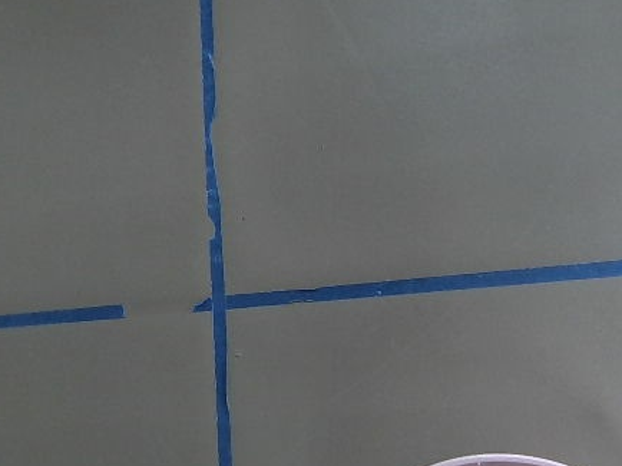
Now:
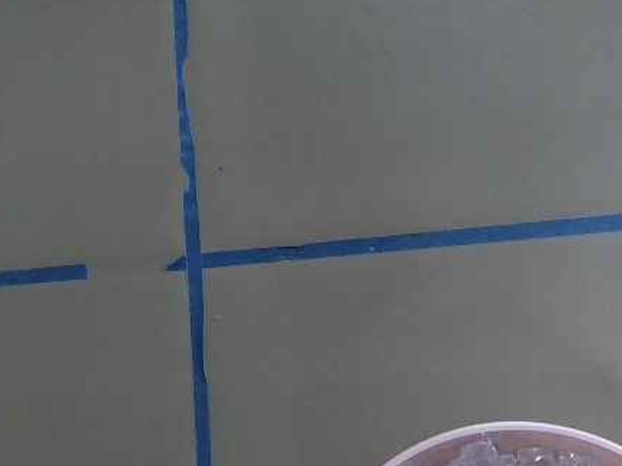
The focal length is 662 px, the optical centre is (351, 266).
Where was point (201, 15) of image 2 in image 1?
[227, 81]
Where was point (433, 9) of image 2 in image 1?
[435, 74]
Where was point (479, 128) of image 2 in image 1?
[477, 182]
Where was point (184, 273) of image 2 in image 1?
[209, 313]
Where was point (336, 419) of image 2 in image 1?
[346, 449]
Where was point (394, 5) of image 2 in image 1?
[400, 71]
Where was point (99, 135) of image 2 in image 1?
[136, 188]
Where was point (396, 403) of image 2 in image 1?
[401, 435]
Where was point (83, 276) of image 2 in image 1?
[120, 315]
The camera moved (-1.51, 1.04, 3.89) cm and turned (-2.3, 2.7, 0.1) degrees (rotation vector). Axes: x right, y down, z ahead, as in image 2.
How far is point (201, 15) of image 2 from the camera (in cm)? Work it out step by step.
Same point in image 1: (227, 81)
Lens distortion: small
Without the rotation = (227, 81) rotated by (2.3, -2.7, -0.1) degrees = (192, 50)
Parallax in y = 50 - 15 = 35 px
Pixels from centre = 50 - 266 = -216 px
Depth = (focal length · move down - pixels from centre · move ahead) / parallax = (662 · 1.04 - (-216) · 3.89) / 35 = (688.48 - (-840.24)) / 35 = 1528.72 / 35 = 43.7 cm
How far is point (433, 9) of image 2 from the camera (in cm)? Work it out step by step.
Same point in image 1: (435, 74)
Lens distortion: small
Without the rotation = (435, 74) rotated by (2.3, -2.7, -0.1) degrees = (404, 46)
Parallax in y = 46 - 9 = 37 px
Pixels from centre = 46 - 266 = -220 px
Depth = (focal length · move down - pixels from centre · move ahead) / parallax = (662 · 1.04 - (-220) · 3.89) / 37 = (688.48 - (-855.8)) / 37 = 1544.28 / 37 = 41.7 cm
